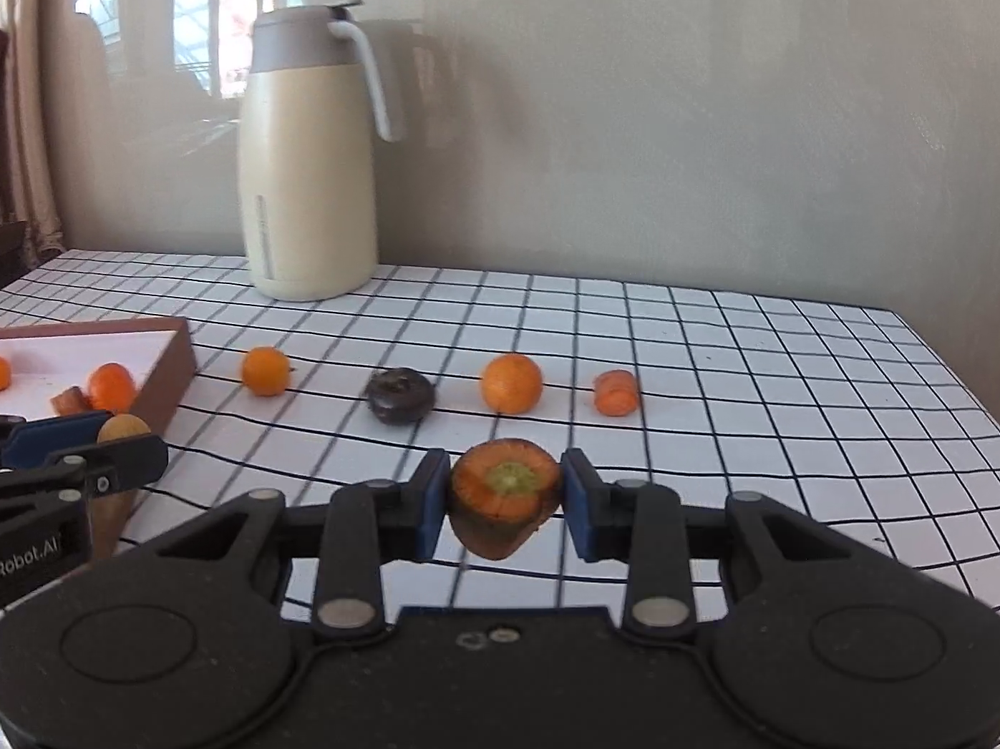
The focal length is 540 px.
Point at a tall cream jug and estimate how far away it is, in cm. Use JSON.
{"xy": [313, 92], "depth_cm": 40.2}
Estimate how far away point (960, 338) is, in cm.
53.3
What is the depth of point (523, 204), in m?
0.553
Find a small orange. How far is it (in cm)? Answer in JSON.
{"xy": [512, 380], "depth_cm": 33.1}
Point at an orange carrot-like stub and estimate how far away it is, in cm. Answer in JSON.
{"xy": [615, 390], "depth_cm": 33.3}
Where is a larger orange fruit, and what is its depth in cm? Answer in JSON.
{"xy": [110, 390], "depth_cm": 29.3}
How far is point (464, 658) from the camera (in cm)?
5.0
